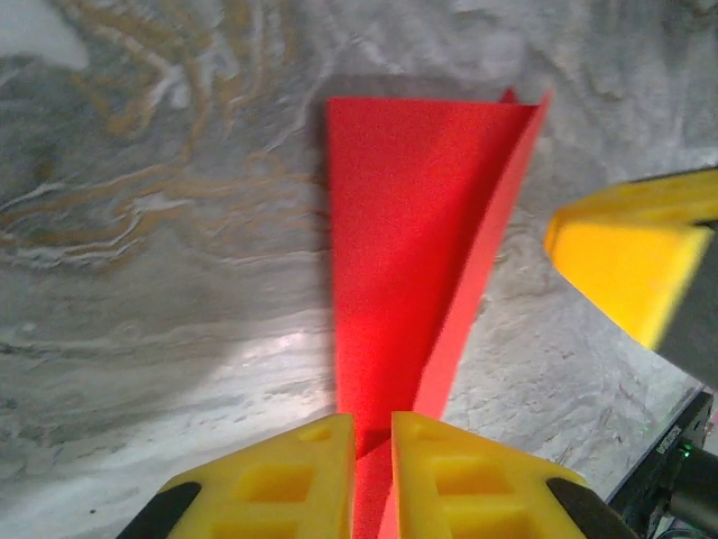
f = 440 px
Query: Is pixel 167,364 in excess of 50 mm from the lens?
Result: Yes
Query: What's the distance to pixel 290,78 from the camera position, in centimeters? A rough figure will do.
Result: It's 10 cm away.
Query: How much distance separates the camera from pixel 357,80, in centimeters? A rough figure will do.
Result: 11 cm.
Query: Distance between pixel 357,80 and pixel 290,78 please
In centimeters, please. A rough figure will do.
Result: It's about 2 cm.
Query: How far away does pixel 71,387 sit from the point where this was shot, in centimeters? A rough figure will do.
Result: 9 cm.
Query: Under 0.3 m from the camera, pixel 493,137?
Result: Yes
